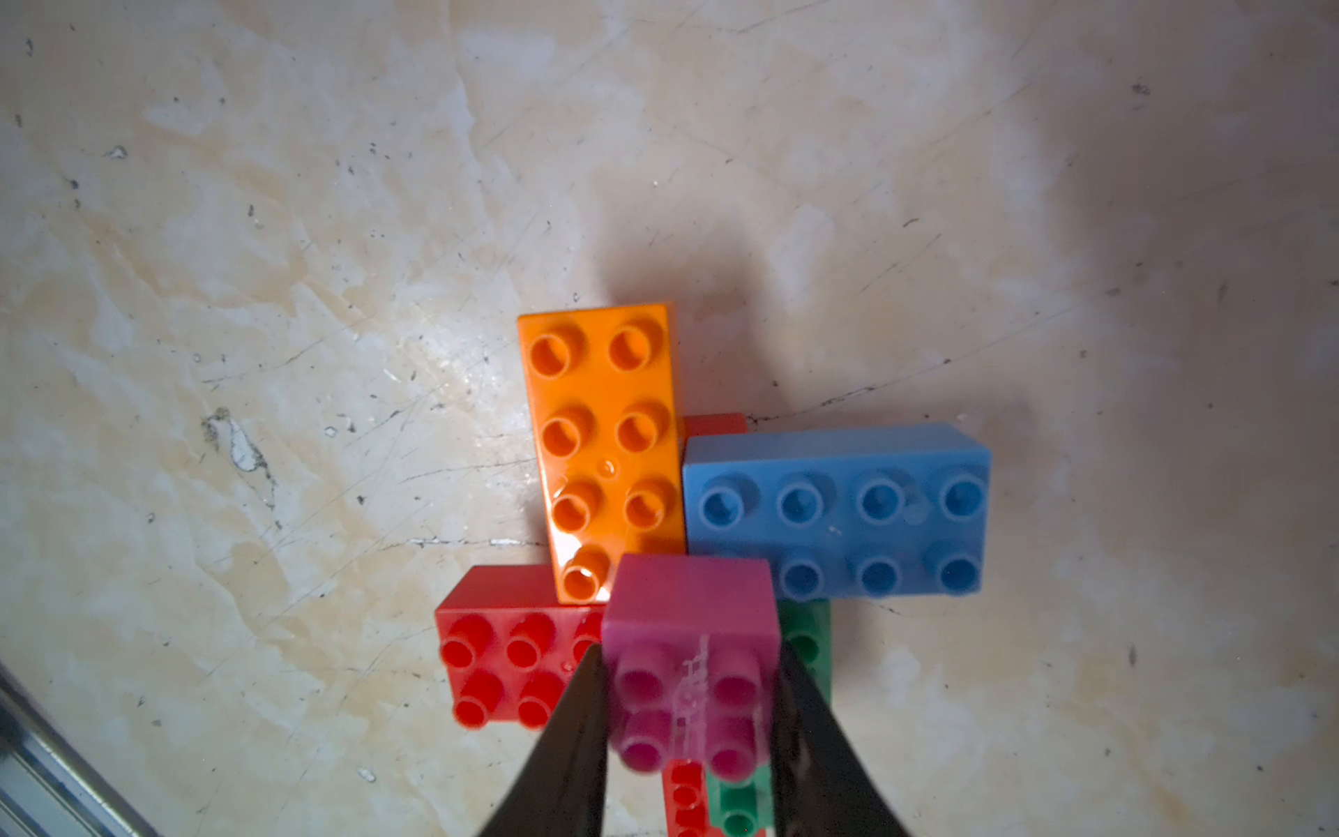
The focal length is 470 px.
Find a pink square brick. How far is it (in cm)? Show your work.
Location: (689, 623)
Endpoints: (605, 663), (775, 672)
Size in the image = √((775 - 605)² + (672 - 663)²) = 170 px
Real size ≈ 3.0 cm
Depth = focal length × real size / size in the image = 470 × 3.0 / 170 = 8.3 cm
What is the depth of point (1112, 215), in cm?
11.8
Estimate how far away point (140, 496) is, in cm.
16.3
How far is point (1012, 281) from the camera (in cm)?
12.3
